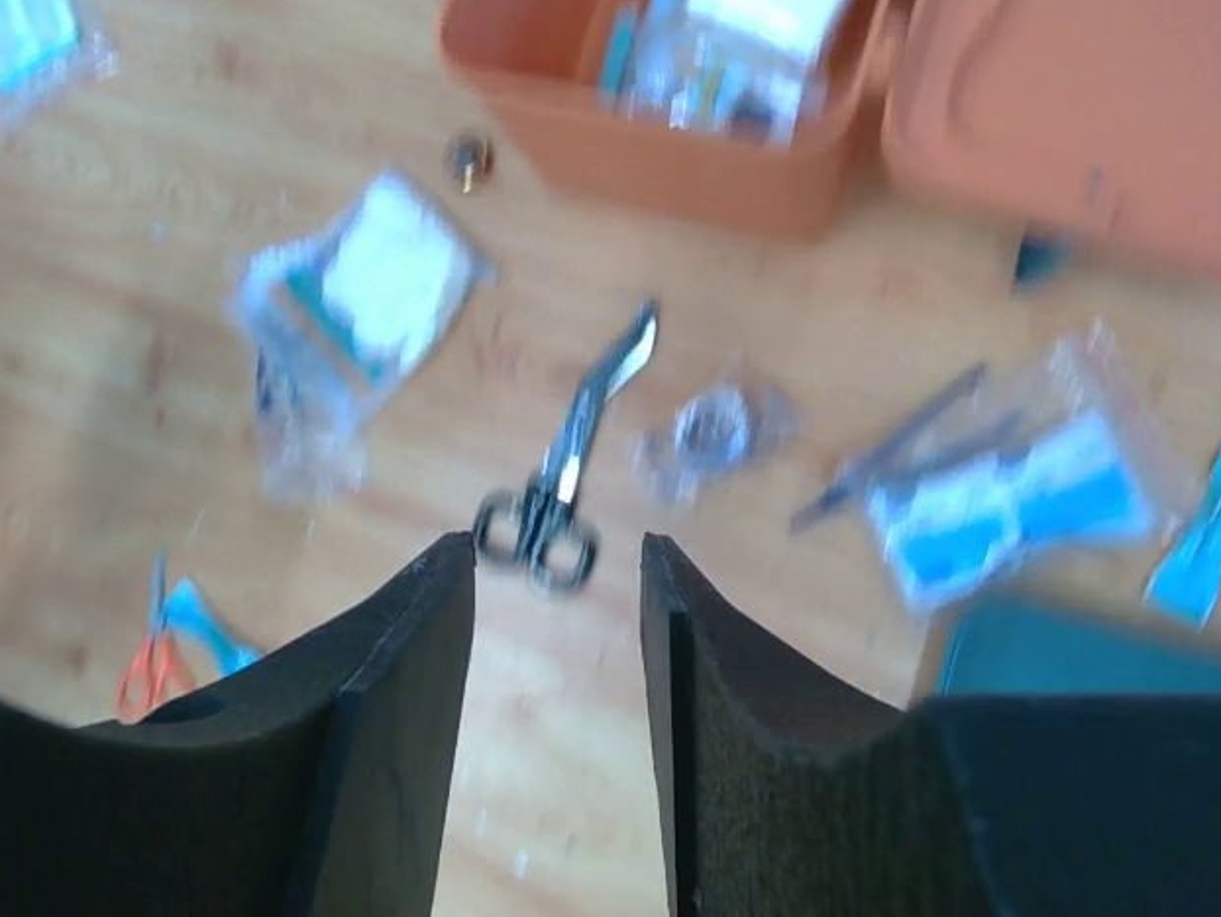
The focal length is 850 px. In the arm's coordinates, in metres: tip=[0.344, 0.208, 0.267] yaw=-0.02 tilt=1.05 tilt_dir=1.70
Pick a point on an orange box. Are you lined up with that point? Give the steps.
Orange box: at (1161, 112)
Spot straight below the gripper: (712, 568)
Error right in the picture: about 0.168 m
Error up in the picture: about 0.152 m
Picture right, in the arm's axes = (cos(yaw), sin(yaw)) = (cos(-0.02), sin(-0.02)) = (1.000, -0.020)
Picture up, in the arm's axes = (-sin(yaw), cos(yaw)) = (0.020, 1.000)
Move = error right * picture right + error up * picture up = 0.168 * (1.000, -0.020) + 0.152 * (0.020, 1.000) = (0.171, 0.149) m
New position = tip + move = (0.344, 0.208) + (0.171, 0.149) = (0.515, 0.357) m
Length of the move = sqrt(0.171^2 + 0.149^2) = 0.227 m
Lined up (within 0.02 m)? 0.227 >= 0.02, so no
